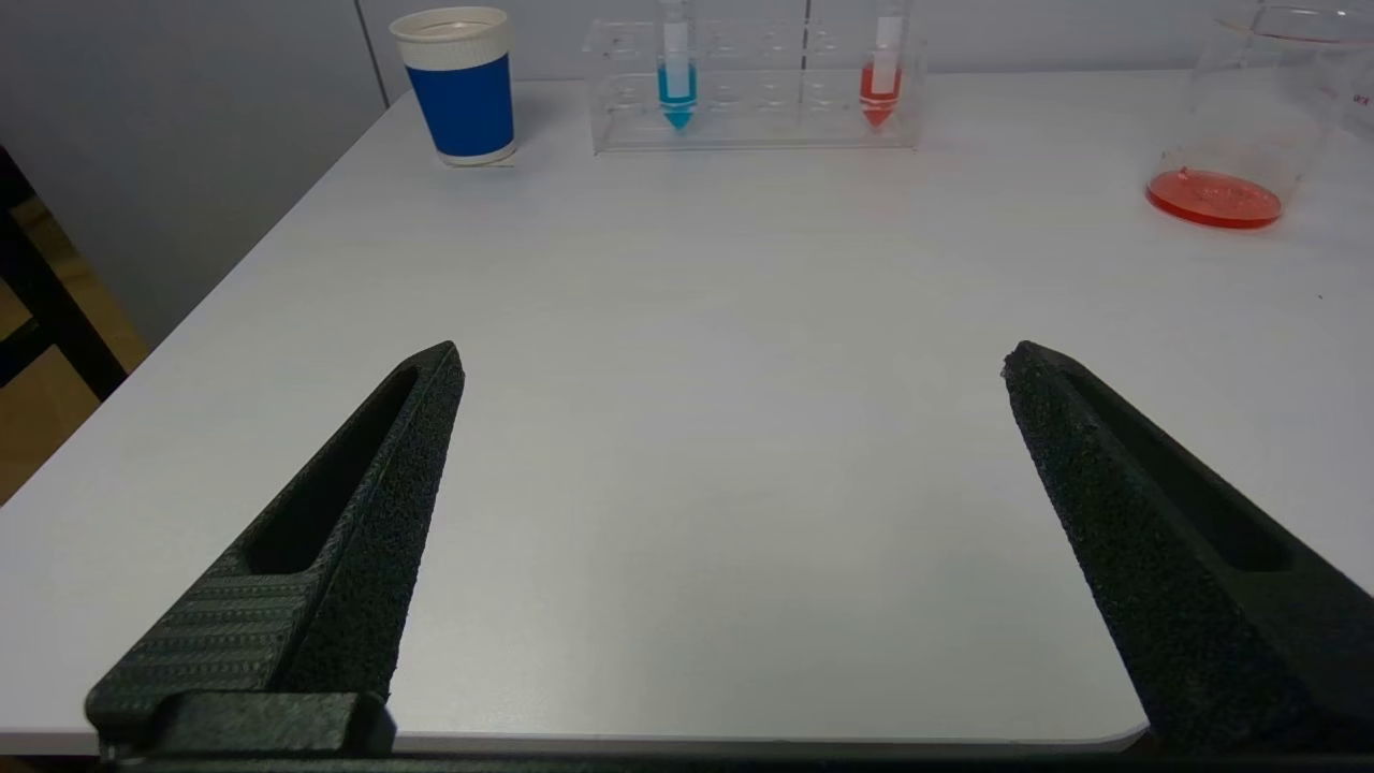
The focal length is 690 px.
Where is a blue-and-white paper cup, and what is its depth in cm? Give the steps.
Location: (451, 39)
Edges: (414, 89), (510, 84)
Size in the image = √((510 - 414)² + (89 - 84)²) = 96 px
Actual size ≈ 6.5 cm
Distance from the camera = focal length × actual size / size in the image = 690 × 6.5 / 96 = 46.7 cm
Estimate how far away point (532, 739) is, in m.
0.203
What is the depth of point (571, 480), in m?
0.276
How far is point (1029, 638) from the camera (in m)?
0.220
